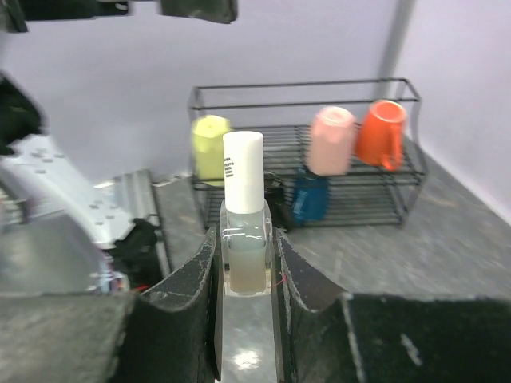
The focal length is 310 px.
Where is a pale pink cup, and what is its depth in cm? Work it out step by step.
Position in the image: (332, 129)
Opposite edges: (327, 175), (335, 107)
Size in pixels = sqrt((335 - 327)^2 + (175 - 107)^2) = 68 px
Physical size ≈ 12.2 cm
Depth = focal length * physical size / size in pixels = 310 * 12.2 / 68 = 55.6 cm
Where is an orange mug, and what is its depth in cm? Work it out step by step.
Position in the image: (378, 148)
Opposite edges: (377, 165), (384, 100)
Size in pixels = sqrt((384 - 377)^2 + (165 - 100)^2) = 65 px
Physical size ≈ 12.3 cm
Depth = focal length * physical size / size in pixels = 310 * 12.3 / 65 = 58.7 cm
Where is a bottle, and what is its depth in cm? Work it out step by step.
Position in the image: (245, 219)
Opposite edges: (242, 131), (249, 296)
Size in pixels = sqrt((249 - 242)^2 + (296 - 131)^2) = 165 px
Physical size ≈ 6.4 cm
Depth = focal length * physical size / size in pixels = 310 * 6.4 / 165 = 12.0 cm
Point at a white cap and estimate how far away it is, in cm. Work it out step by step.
Position in the image: (243, 163)
Opposite edges: (242, 131), (244, 213)
Size in pixels = sqrt((244 - 242)^2 + (213 - 131)^2) = 82 px
Physical size ≈ 3.2 cm
Depth = focal length * physical size / size in pixels = 310 * 3.2 / 82 = 12.1 cm
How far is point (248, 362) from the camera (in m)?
0.510
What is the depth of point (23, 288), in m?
0.618
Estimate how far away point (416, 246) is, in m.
0.642
